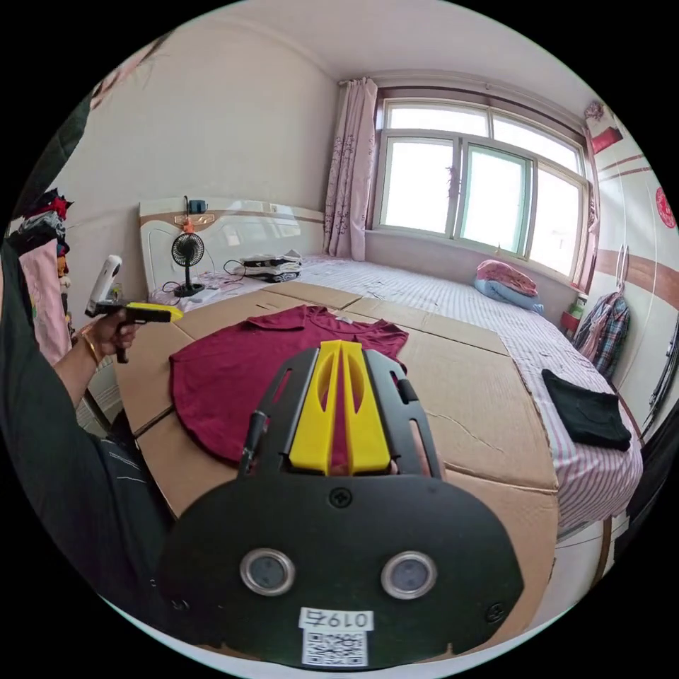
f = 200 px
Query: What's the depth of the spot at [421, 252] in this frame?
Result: 281 cm.
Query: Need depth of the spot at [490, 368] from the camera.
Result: 66 cm.
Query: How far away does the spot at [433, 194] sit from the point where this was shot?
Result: 266 cm.
